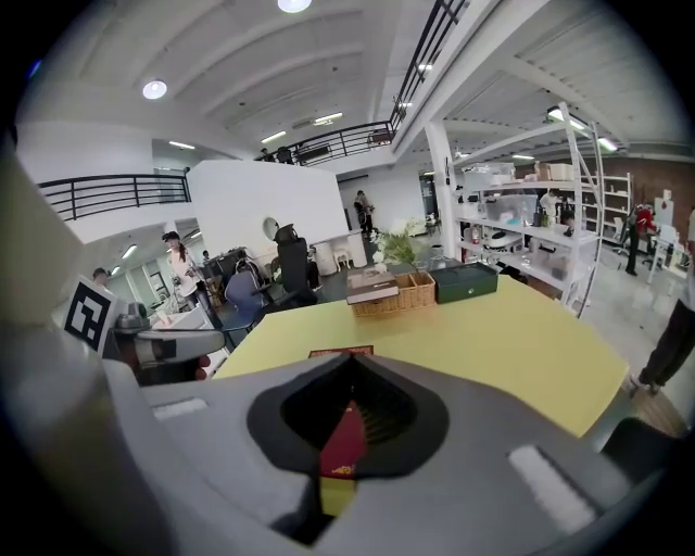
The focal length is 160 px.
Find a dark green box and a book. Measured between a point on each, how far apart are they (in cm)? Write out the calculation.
Dark green box: pixel (467, 280), depth ~ 50.4 cm
Book: pixel (367, 285), depth ~ 52.1 cm
Gap in the image plane ~ 35.2 cm
Depth gap = 52.1 - 50.4 = 1.7 cm
Straight-line distance = sqrt(gap in the image plane**2 + depth gap**2) = sqrt(35.2**2 + 1.7**2) = 35.2 cm
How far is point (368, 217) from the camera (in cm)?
540.1
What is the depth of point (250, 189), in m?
3.146
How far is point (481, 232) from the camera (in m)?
1.976
